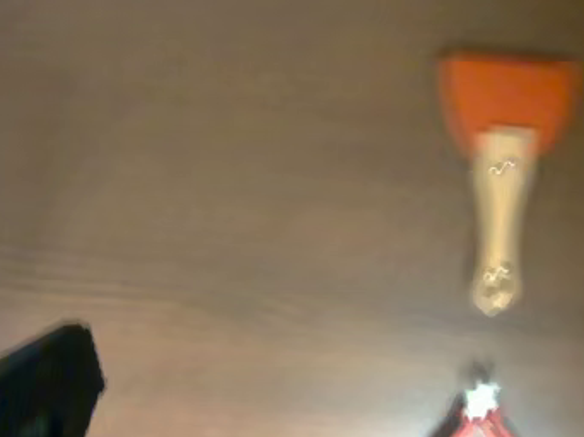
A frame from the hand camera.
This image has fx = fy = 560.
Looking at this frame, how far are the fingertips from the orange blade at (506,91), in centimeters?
35.1cm.
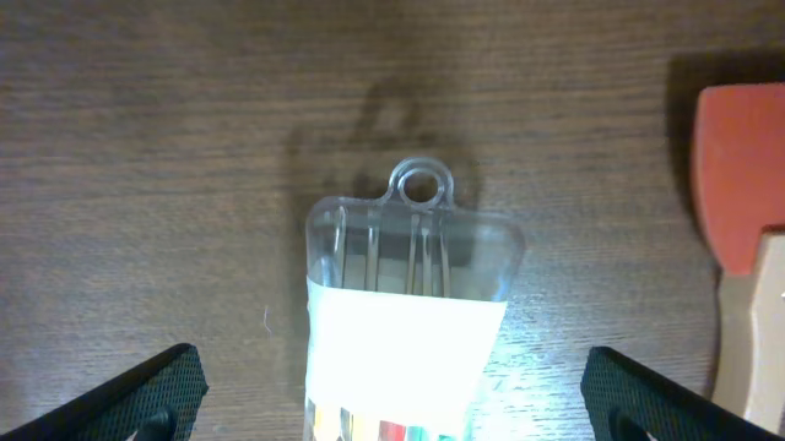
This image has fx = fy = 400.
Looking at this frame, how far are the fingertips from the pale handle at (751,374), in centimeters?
16.9cm.
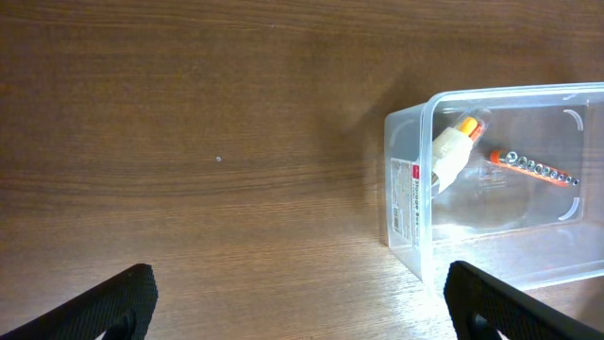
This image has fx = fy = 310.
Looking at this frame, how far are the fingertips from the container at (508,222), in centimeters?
40.3cm.
